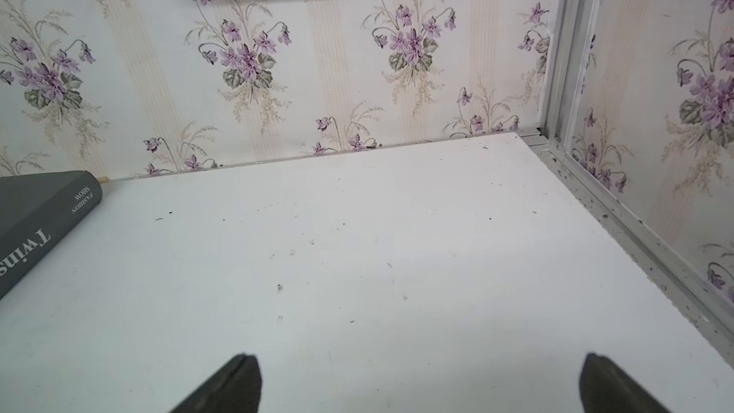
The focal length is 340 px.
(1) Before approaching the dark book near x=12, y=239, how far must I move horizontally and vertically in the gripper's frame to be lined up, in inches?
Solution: left 13.8 in, down 3.4 in
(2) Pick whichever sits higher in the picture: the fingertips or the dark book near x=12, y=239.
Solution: the dark book near x=12, y=239
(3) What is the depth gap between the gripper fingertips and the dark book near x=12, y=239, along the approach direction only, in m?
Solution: 0.177 m
